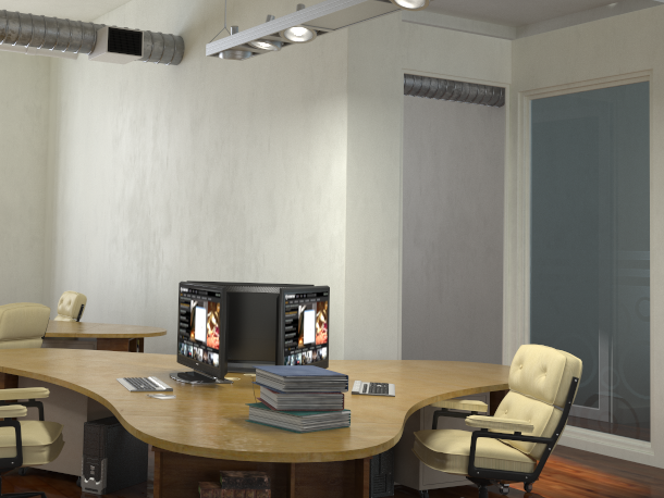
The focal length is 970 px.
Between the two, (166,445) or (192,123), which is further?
(192,123)

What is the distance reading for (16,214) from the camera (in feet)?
42.5

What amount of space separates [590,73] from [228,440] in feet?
17.6

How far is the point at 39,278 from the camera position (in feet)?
43.2

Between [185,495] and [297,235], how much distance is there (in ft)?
13.9

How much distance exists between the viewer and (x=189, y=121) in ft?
32.1

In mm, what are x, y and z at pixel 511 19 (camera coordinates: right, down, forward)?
(2168, -2831, 12160)

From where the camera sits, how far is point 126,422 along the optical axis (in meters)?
4.11

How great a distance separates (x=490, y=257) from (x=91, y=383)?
841 centimetres

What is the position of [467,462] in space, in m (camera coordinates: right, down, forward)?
(0.66, 1.07, 5.08)

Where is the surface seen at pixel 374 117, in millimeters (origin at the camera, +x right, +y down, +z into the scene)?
(336, -1054, 7836)

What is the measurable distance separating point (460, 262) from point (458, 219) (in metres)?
0.59

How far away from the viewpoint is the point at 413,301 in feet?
46.3

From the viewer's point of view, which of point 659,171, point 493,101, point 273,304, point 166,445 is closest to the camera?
point 166,445

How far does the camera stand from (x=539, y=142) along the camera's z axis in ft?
28.2

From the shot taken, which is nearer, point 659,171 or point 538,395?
point 538,395

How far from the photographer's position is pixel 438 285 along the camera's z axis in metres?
13.7

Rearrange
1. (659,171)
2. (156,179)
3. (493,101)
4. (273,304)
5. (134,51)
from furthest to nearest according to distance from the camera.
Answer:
(493,101) → (156,179) → (134,51) → (659,171) → (273,304)

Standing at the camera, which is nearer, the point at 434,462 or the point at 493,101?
the point at 434,462

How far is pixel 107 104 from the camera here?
11531mm

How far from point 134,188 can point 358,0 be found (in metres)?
5.98

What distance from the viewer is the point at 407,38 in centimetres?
803

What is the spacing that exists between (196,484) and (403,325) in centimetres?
1024
